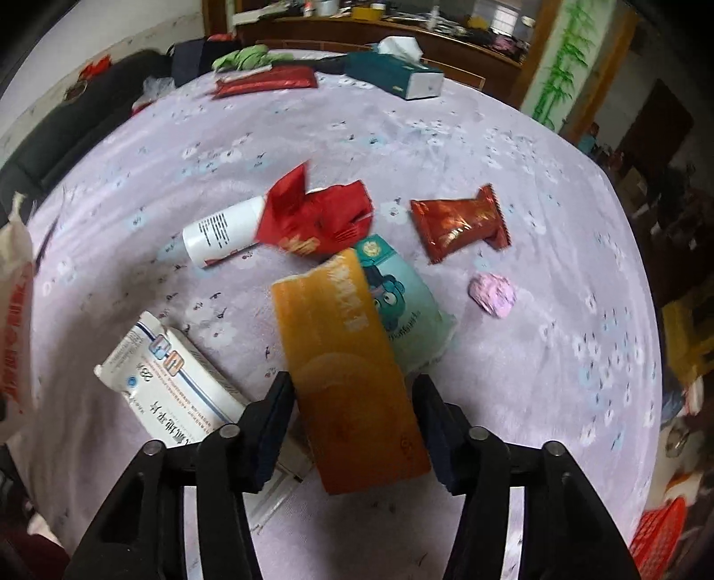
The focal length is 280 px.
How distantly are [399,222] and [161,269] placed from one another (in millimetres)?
178

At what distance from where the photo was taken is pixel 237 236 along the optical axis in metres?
0.153

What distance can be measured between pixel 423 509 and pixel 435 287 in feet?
0.439

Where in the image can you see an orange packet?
[348, 375]

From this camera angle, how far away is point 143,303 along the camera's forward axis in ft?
0.491

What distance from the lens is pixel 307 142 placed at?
0.233 m

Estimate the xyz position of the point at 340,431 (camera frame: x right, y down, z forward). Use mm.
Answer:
(-4, 47, 97)

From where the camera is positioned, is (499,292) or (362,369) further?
(499,292)

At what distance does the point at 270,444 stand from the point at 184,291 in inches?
4.96

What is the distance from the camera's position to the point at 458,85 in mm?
396

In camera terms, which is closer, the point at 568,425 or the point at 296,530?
the point at 296,530

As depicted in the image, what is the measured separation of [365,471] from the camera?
90 mm

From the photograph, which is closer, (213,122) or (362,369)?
(362,369)

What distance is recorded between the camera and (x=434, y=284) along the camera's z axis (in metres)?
0.171

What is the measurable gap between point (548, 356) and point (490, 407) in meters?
0.064

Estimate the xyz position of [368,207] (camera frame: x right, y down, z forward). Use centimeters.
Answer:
(1.0, -6.2, 16.2)

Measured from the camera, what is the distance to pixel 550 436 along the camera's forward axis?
0.129m

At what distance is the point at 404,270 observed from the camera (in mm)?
150
